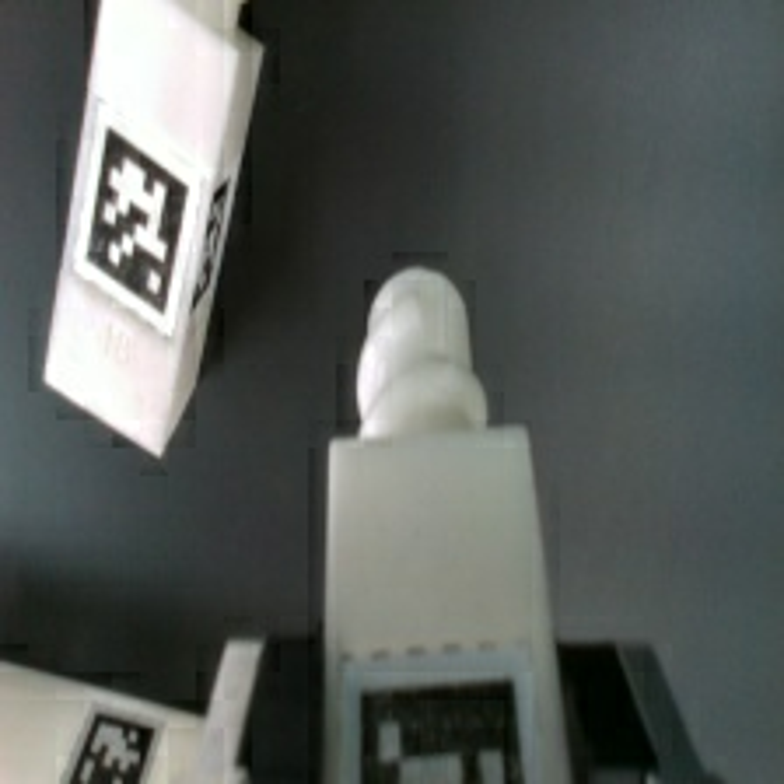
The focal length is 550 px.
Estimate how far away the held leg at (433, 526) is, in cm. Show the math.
Actual size ≈ 2.8 cm
Edge pixels: (330, 526), (540, 526)
Size in the image = 540 - 330 = 210 px
Distance = focal length · actual size / size in the image = 550 · 2.8 / 210 = 7.3 cm
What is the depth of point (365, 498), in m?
0.076
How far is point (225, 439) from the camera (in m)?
0.176
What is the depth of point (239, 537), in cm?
18.3
